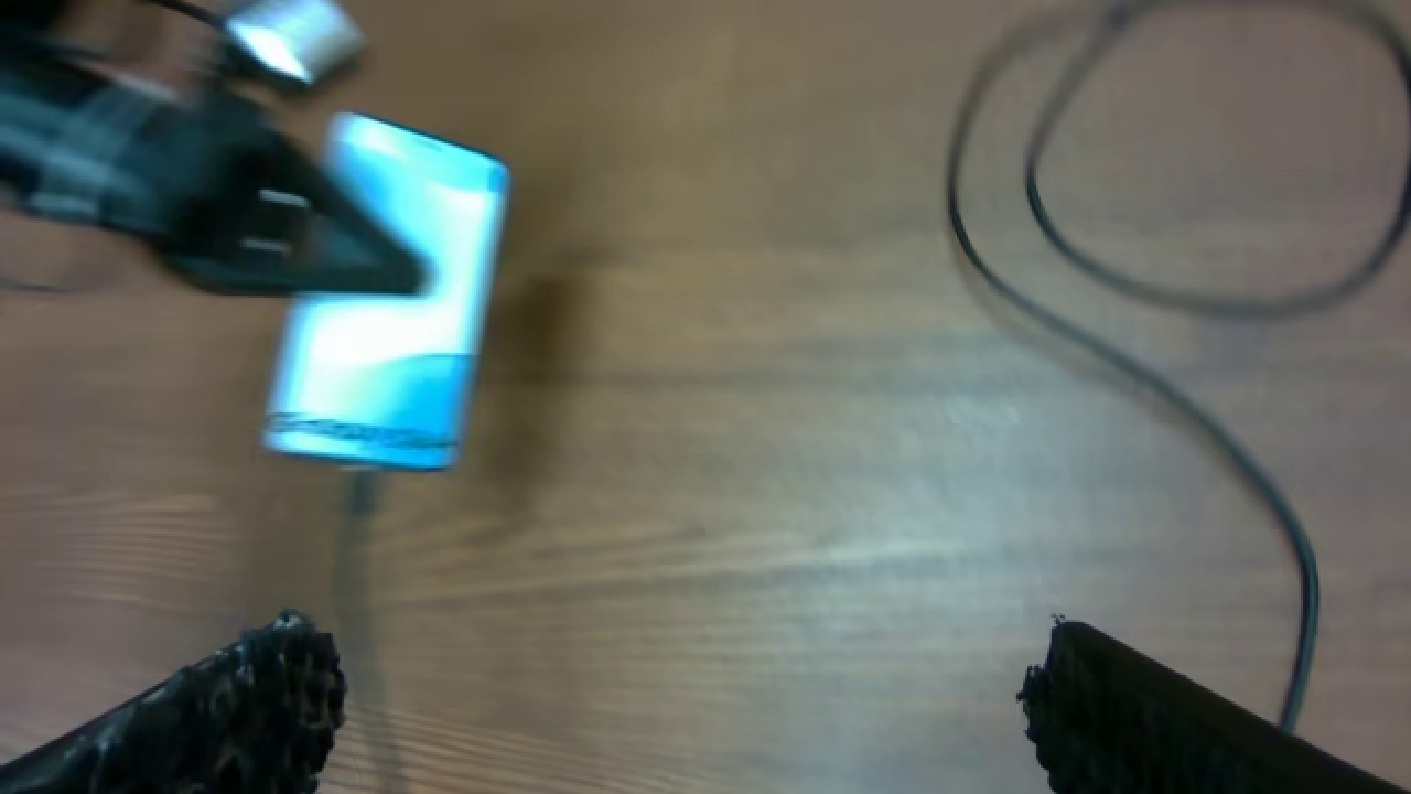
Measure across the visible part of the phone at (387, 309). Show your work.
True size: about 15.1 cm
Edges: (356, 462), (424, 134)
Size in pixels = sqrt((424 - 356)^2 + (462 - 134)^2) = 335 px
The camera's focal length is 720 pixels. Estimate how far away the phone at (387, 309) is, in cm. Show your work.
Depth = focal length * true size / size in pixels = 720 * 15.1 / 335 = 32.5 cm
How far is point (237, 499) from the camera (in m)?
0.512
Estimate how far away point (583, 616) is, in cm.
40.5
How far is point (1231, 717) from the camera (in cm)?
6.7
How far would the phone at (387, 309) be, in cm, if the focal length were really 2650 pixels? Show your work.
Depth = focal length * true size / size in pixels = 2650 * 15.1 / 335 = 119.4 cm
